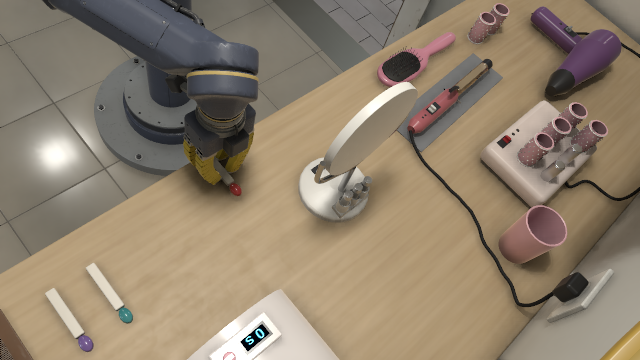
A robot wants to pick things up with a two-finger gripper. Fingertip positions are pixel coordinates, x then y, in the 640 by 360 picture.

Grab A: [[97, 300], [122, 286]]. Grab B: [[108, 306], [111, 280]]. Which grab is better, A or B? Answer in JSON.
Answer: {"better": "A", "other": "slips"}

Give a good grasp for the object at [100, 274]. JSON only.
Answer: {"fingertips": [[97, 301], [121, 285]]}

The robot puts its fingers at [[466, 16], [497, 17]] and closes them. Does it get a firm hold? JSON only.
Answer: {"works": false, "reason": "slips"}

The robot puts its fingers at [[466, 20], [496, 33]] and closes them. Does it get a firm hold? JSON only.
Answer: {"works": true}

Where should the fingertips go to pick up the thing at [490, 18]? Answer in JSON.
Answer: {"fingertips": [[469, 21], [492, 34]]}

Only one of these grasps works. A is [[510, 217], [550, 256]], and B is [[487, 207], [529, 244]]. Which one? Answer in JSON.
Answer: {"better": "A", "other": "finger_hits_object"}

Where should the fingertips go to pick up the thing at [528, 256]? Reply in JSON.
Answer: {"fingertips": [[513, 215], [537, 259]]}

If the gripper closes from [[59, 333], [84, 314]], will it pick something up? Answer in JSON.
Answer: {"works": true}

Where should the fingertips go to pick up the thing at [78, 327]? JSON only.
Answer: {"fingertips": [[54, 332], [83, 306]]}

